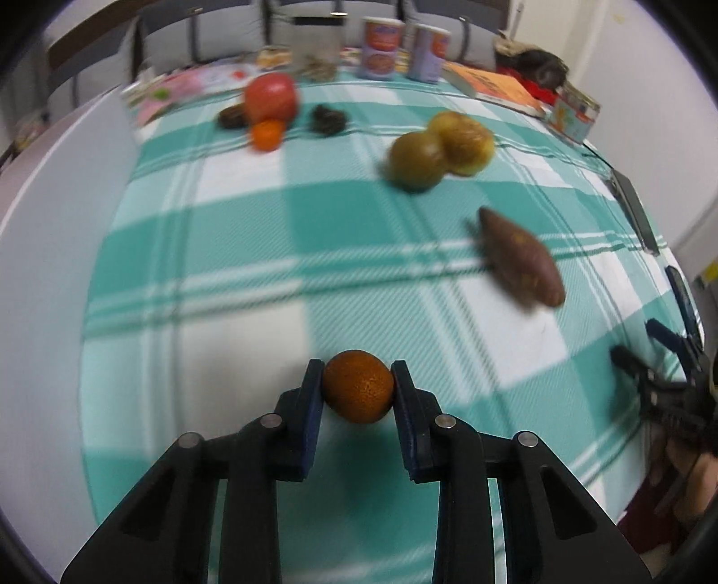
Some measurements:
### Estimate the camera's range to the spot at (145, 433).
105 millimetres

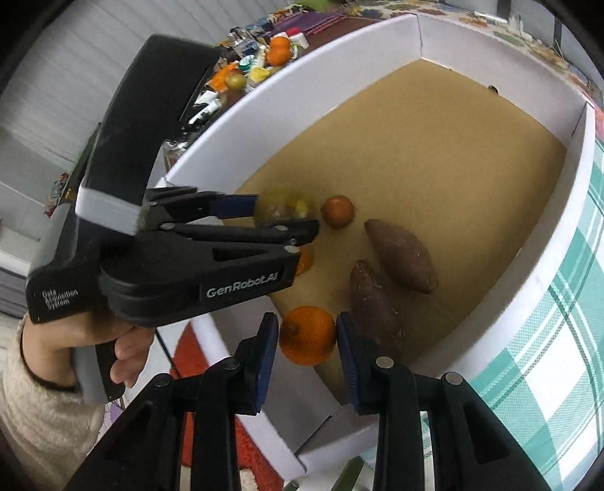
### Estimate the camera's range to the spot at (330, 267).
221 millimetres

